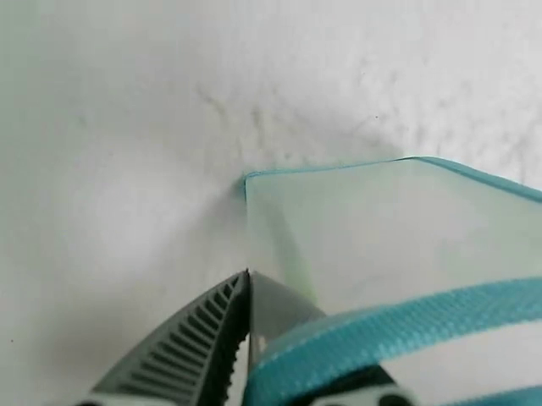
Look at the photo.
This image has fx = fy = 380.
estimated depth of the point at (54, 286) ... 271 mm
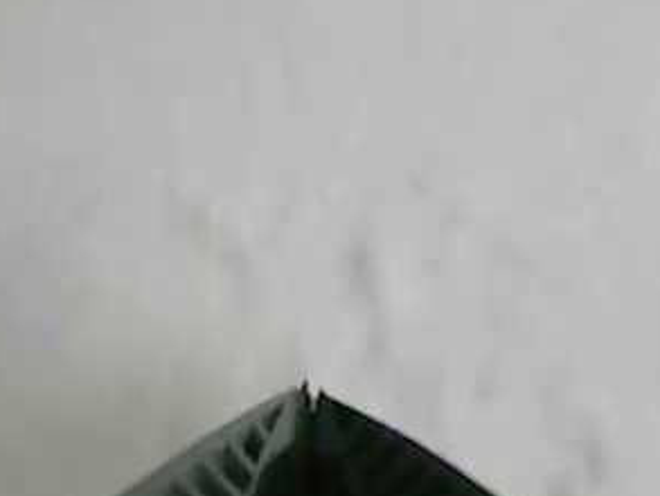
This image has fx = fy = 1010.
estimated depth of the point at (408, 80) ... 225 mm
